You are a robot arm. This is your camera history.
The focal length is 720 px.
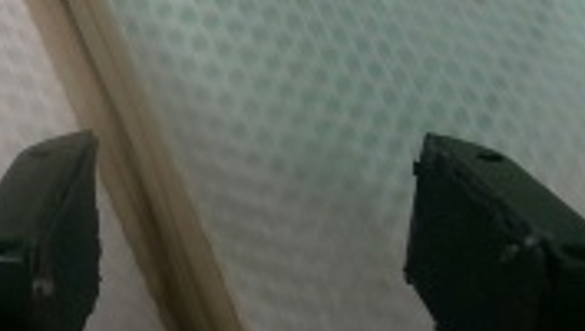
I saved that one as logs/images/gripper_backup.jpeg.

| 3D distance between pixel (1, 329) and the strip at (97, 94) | 3 inches |
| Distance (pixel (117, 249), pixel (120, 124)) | 1 inch |
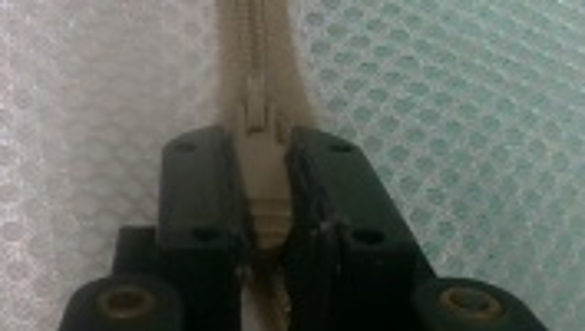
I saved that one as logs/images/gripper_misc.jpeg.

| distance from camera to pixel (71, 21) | 4 inches |
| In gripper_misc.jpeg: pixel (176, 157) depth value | 4 inches |
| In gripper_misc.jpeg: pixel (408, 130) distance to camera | 5 inches |
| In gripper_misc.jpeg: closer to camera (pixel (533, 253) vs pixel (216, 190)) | Pixel (216, 190) |
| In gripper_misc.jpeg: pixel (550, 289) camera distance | 5 inches |
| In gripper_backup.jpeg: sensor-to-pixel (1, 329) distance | 3 inches |
